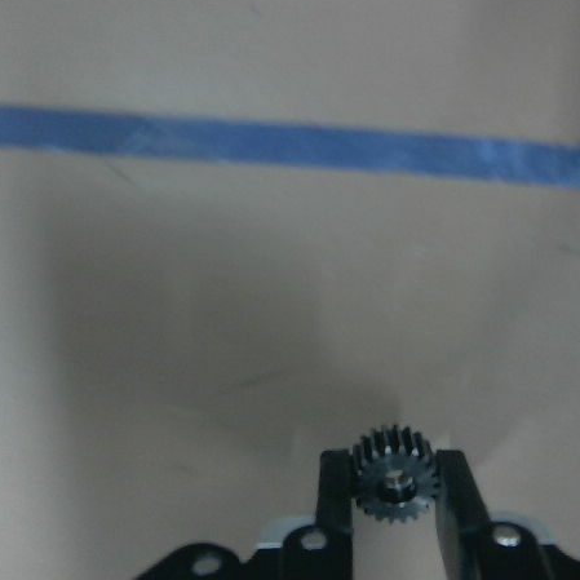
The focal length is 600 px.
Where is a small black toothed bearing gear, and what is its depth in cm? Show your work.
Location: (395, 466)
Edge pixels: (355, 476), (435, 471)
Apparent size = sqrt((435 - 355)**2 + (476 - 471)**2) = 80 px
Actual size ~ 1.9 cm
Depth = focal length * actual size / apparent size = 600 * 1.9 / 80 = 14.2 cm
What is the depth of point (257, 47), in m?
0.14
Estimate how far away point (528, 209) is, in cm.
14.9
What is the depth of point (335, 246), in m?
0.15
